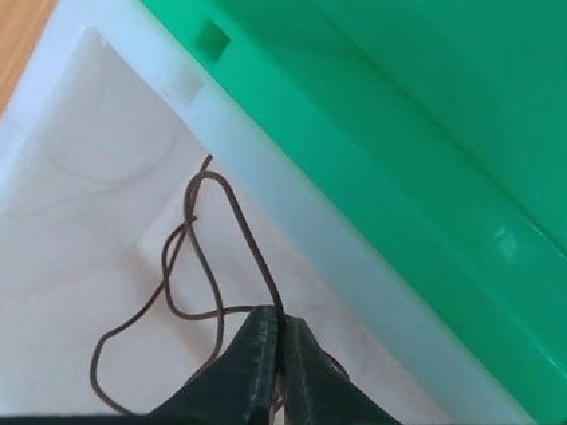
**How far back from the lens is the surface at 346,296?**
9.9cm

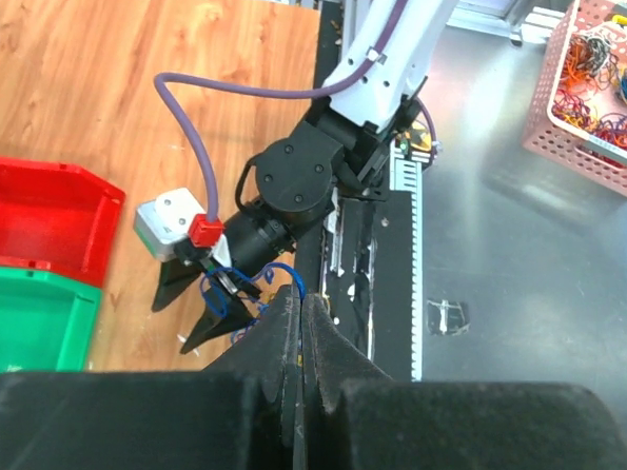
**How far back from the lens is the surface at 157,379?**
3.4cm

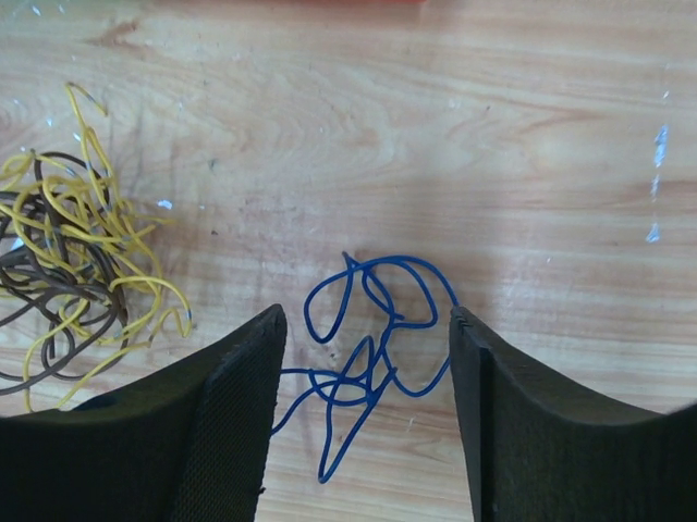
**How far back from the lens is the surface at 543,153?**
16.9cm

